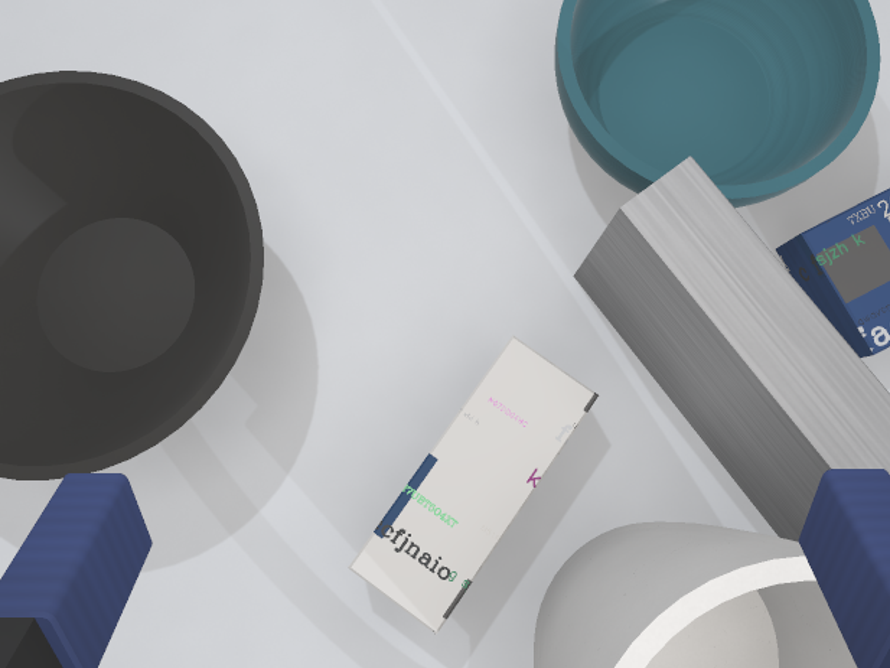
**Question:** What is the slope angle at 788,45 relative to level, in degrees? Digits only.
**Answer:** 51

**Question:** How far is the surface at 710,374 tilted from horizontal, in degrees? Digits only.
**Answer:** 90

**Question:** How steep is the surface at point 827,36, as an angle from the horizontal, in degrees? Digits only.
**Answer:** 74

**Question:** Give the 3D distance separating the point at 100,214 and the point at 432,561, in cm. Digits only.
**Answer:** 17.2

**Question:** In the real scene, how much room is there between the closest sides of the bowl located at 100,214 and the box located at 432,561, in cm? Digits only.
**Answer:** 6.6

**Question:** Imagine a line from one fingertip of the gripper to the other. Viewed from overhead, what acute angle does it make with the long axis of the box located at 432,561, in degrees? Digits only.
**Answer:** 54

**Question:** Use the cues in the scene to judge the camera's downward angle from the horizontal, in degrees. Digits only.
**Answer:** 81

